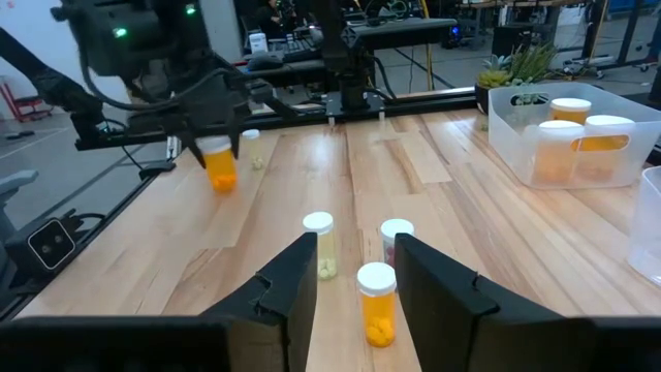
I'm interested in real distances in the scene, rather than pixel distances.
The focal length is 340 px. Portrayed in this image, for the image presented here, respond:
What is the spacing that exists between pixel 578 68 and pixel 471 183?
4159mm

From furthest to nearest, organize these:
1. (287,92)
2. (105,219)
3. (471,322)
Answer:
(287,92)
(105,219)
(471,322)

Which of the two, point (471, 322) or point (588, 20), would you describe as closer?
point (471, 322)

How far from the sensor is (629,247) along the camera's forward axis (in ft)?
0.942

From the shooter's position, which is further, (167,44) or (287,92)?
(287,92)

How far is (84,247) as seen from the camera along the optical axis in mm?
391

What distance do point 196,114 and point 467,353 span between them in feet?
1.284

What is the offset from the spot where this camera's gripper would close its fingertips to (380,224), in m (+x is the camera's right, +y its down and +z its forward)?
(0.047, 0.024, 0.265)

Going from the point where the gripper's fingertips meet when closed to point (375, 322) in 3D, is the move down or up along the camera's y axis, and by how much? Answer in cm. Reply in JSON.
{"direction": "down", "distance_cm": 7.8}

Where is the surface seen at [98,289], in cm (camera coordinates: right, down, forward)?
(-22.8, 10.2, 32.5)

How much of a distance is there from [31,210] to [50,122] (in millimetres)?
2377

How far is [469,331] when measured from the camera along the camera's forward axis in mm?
62

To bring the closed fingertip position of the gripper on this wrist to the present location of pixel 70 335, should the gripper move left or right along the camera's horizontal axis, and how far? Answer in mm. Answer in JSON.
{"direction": "left", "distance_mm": 37}

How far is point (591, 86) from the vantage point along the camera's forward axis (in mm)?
475

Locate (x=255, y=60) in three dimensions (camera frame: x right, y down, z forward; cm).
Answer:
(-22.9, -39.1, 103.1)

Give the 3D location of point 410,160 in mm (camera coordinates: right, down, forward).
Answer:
(124, -40, 511)

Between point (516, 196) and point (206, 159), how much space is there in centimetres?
40.2

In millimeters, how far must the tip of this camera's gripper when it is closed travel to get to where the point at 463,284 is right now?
43

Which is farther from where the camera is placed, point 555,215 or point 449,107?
point 449,107

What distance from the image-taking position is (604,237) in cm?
31.6

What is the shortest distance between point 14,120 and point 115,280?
187.65 inches

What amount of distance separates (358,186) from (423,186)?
8.7 centimetres

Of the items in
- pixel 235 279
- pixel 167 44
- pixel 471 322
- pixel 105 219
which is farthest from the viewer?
pixel 105 219

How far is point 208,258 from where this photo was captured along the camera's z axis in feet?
1.152

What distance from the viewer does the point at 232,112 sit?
414 millimetres

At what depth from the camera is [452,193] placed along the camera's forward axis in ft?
1.361

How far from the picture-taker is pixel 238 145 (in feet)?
1.477
